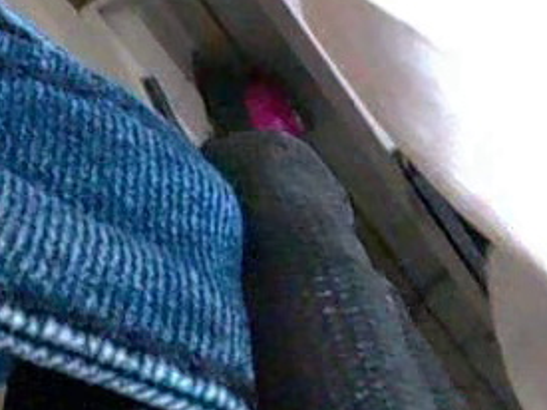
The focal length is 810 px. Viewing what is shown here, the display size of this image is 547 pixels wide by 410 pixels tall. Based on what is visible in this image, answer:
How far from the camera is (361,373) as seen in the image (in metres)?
0.062

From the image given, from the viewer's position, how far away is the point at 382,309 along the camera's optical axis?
0.068 meters

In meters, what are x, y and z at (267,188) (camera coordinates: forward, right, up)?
(0.077, -0.001, 0.002)

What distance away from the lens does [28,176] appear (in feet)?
0.196

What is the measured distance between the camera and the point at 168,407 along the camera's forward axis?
0.189ft

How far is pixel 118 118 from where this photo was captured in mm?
65

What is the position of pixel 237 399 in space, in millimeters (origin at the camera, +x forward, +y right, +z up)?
(59, -3, -14)

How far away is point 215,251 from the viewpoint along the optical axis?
0.065 m

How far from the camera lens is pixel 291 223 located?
0.073m

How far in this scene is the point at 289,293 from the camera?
67 millimetres

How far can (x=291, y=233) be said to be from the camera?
2.83 inches

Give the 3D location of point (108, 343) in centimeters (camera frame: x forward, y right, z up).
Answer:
(5.6, -1.2, -1.0)
